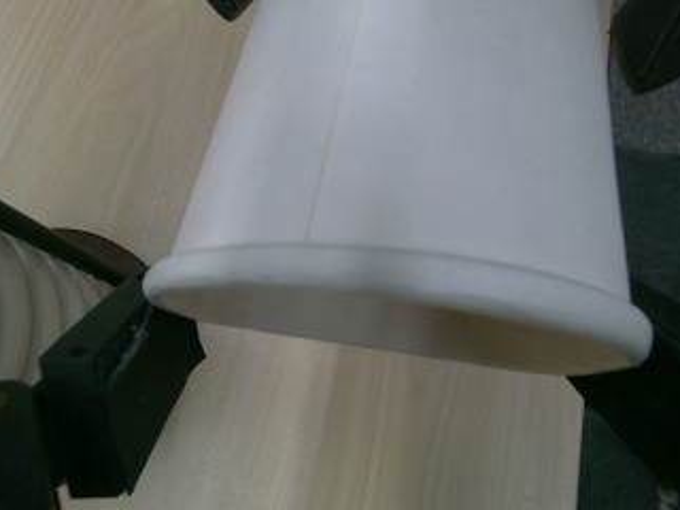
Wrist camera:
Looking through the camera, the point at (500,413) is about 20.0cm away.
Looking through the camera, the point at (338,39) is about 6.4cm away.
Looking through the camera, the point at (239,462) is about 19.1cm away.
Looking through the camera, the point at (644,175) is about 30.0cm away.
Looking through the camera, the point at (409,460) is about 19.3cm away.
Looking through the camera, the point at (642,179) is about 29.9cm away.
In this image, the depth of the point at (341,26) is roughly 6.5cm.
The point at (341,26) lies at a distance from the point at (239,462) of about 17.8cm.
